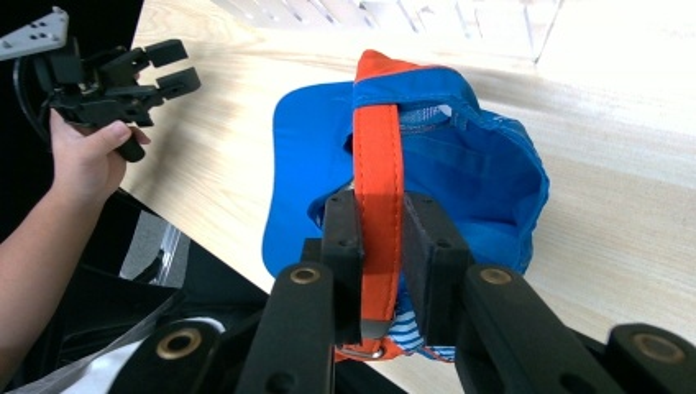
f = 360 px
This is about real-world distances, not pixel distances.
distance pixel (50, 350) to pixel (299, 33):
52.5 centimetres
pixel (35, 314) z-depth:
40.8 centimetres
straight-line distance pixel (35, 314) to pixel (503, 112):
53.1 centimetres
pixel (503, 112) depth from viewpoint:
24.3 centimetres
straight-line distance pixel (143, 215) to pixel (76, 171):
120.7 centimetres
farther of pixel (76, 171) and pixel (50, 350):
Pixel (50, 350)
pixel (143, 215) camera depth:
143.9 centimetres
depth to pixel (665, 316):
19.0 centimetres
